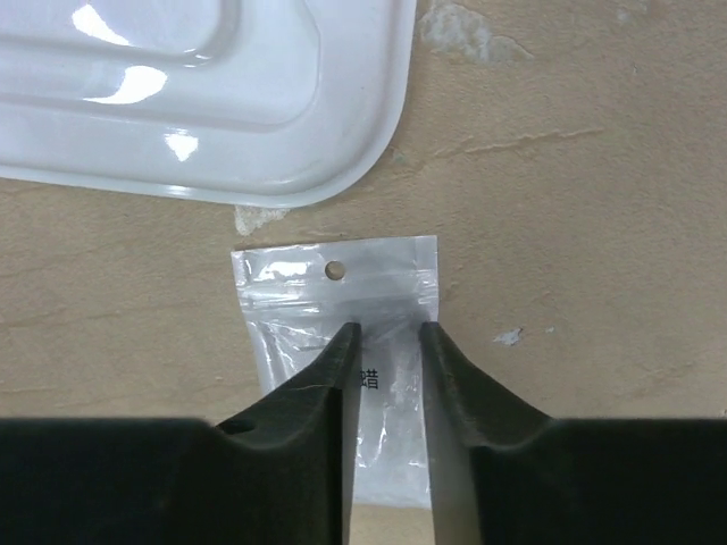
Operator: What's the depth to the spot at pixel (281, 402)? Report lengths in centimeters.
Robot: approx. 8.7 centimeters
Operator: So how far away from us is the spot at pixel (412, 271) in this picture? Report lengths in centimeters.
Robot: approx. 14.4 centimeters
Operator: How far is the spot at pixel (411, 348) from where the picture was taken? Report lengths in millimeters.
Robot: approx. 152 millimeters
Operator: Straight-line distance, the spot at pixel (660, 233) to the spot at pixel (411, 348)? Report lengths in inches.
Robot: approx. 3.1 inches
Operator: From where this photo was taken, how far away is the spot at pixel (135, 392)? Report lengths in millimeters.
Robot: approx. 167 millimeters
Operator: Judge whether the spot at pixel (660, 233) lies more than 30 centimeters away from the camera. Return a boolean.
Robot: false
